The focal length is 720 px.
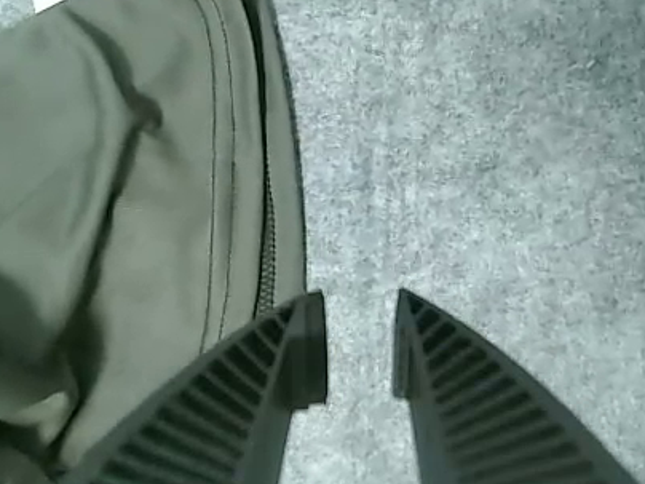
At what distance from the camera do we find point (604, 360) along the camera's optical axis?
0.25 m

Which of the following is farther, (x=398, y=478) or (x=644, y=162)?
(x=398, y=478)

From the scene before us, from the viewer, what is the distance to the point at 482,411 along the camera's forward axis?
0.325 feet

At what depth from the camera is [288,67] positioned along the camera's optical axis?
262mm

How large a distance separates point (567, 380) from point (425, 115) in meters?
0.11

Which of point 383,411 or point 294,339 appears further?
point 383,411

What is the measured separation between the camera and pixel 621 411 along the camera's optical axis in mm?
255

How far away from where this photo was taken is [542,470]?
8.7 cm

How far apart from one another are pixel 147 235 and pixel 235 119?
0.179ft

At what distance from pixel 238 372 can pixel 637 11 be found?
19.9 cm

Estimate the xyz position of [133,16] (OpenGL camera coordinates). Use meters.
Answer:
(-0.070, 0.083, -0.266)

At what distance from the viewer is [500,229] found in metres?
0.26

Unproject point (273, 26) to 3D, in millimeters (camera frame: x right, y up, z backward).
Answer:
(-18, 79, -260)

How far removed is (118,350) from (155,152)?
0.257ft

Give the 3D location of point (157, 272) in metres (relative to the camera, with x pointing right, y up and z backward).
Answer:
(-0.062, -0.011, -0.277)

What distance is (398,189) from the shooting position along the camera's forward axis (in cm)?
26.0

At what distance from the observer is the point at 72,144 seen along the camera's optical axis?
0.878 feet

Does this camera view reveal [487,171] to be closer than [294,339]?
No

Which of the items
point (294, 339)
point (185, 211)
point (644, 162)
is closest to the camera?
point (294, 339)

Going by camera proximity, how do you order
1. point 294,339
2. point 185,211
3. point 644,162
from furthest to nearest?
1. point 185,211
2. point 644,162
3. point 294,339

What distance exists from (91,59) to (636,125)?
7.63 inches

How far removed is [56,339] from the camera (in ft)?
0.91

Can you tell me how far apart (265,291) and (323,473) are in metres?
0.07
